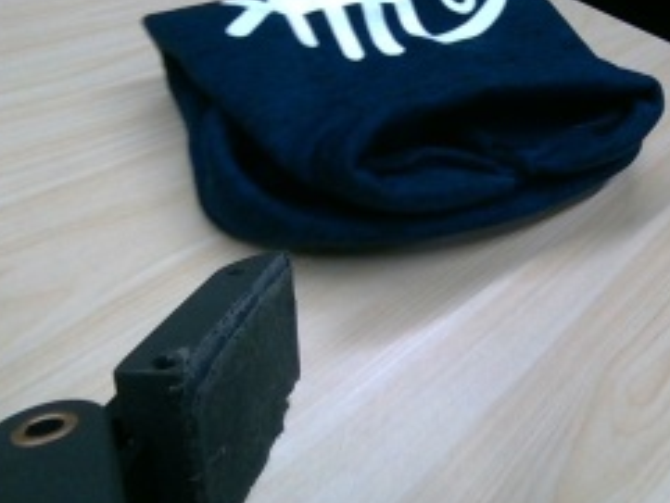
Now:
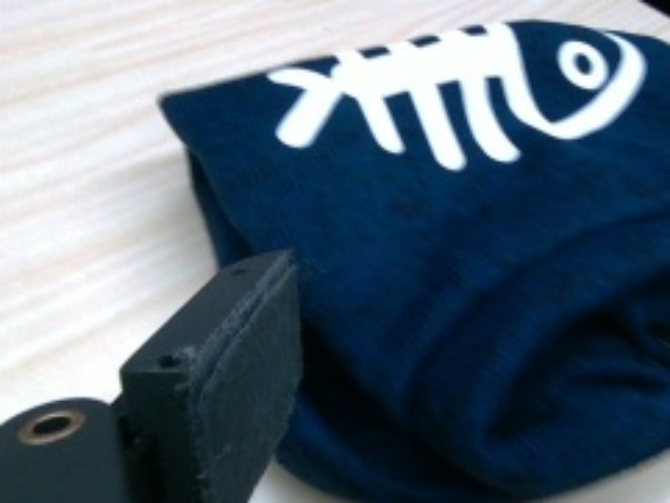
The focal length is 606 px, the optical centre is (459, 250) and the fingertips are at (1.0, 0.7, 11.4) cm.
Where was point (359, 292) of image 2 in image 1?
[282, 110]
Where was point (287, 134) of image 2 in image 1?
[233, 31]
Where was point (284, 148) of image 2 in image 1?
[231, 38]
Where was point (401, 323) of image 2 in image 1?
[309, 127]
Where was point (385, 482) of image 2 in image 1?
[297, 215]
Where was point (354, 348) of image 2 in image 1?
[276, 142]
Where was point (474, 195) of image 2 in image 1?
[369, 73]
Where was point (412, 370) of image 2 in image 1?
[313, 147]
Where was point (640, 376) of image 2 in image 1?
[477, 163]
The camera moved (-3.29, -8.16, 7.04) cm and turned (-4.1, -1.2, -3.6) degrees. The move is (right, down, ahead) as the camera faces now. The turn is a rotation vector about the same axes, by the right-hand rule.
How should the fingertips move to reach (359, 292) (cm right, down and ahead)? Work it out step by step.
Same point in image 1: (282, 110)
Lens distortion: small
Without the rotation = (282, 110) rotated by (4.1, 1.2, 3.6) degrees = (303, 54)
Shift in y = 54 - 292 = -238 px
Pixels from centre = 54 - 250 = -196 px
Depth = (focal length * move down - pixels from centre * move ahead) / shift = (606 * (-8.16) - (-196) * 7.04) / (-238) = (-4944.96 - (-1379.84)) / (-238) = -3565.12 / (-238) = 15.0 cm
Right of the camera = (x - centre x) * depth / focal length = (359 - 459) * 15.0 / 606 = -2.5 cm
Down from the camera = (y - centre y) * depth / focal length = (292 - 250) * 15.0 / 606 = 1.0 cm
Offset = (right, down, depth) - fingertips = (-2.5, 1.0, 15.0) - (1.0, 0.7, 11.4) = (-3.5, 0.3, 3.6) cm
Between the fingers? no
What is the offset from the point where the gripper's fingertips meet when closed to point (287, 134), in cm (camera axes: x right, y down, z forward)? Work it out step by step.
Same point in image 1: (233, 31)
Lens distortion: small
Without the rotation = (233, 31) rotated by (4.1, 1.2, 3.6) degrees = (257, -31)
Shift in y = -31 - 134 = -165 px
Pixels from centre = -31 - 250 = -281 px
Depth = (focal length * move down - pixels from centre * move ahead) / shift = (606 * (-8.16) - (-281) * 7.04) / (-165) = (-4944.96 - (-1978.24)) / (-165) = -2966.72 / (-165) = 18.0 cm
Right of the camera = (x - centre x) * depth / focal length = (287 - 459) * 18.0 / 606 = -5.1 cm
Down from the camera = (y - centre y) * depth / focal length = (134 - 250) * 18.0 / 606 = -3.4 cm
Offset = (right, down, depth) - fingertips = (-5.1, -3.4, 18.0) - (1.0, 0.7, 11.4) = (-6.1, -4.1, 6.6) cm
Between the fingers? no
